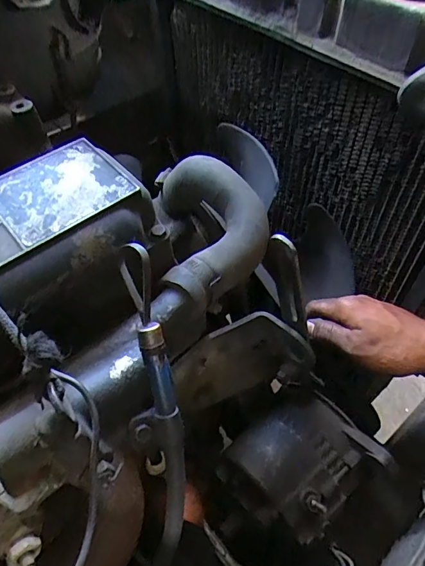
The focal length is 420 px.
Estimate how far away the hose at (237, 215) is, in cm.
34.3
